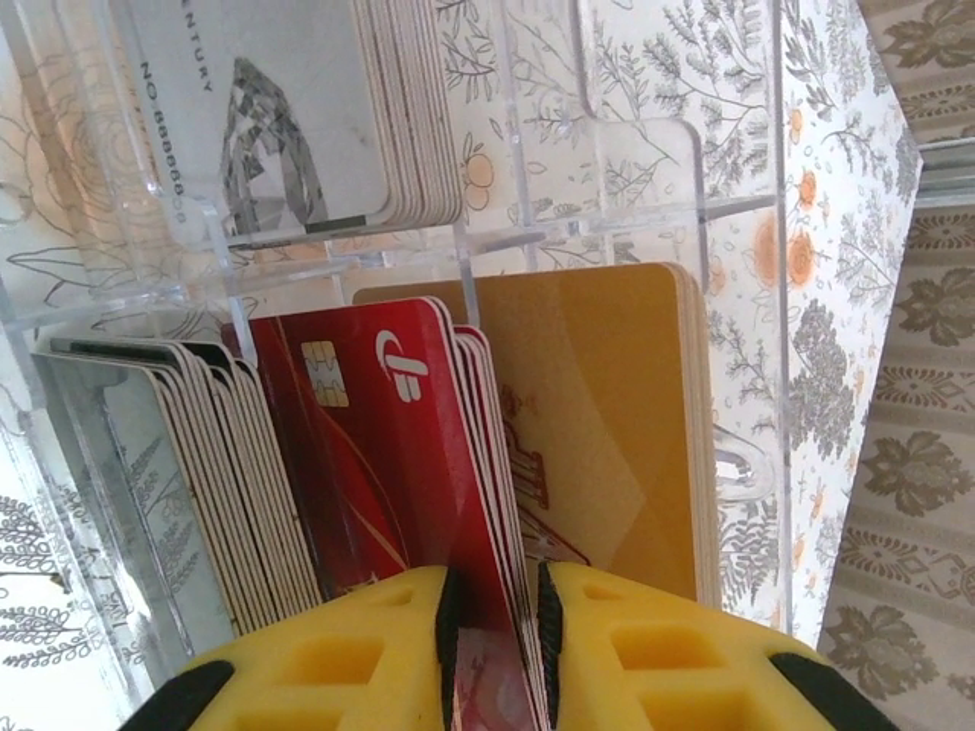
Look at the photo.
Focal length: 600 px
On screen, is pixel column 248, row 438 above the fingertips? Yes.
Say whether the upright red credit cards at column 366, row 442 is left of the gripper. Yes.
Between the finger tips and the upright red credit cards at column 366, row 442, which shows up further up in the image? The upright red credit cards at column 366, row 442.
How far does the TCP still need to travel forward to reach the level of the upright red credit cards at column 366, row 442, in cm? 0.8
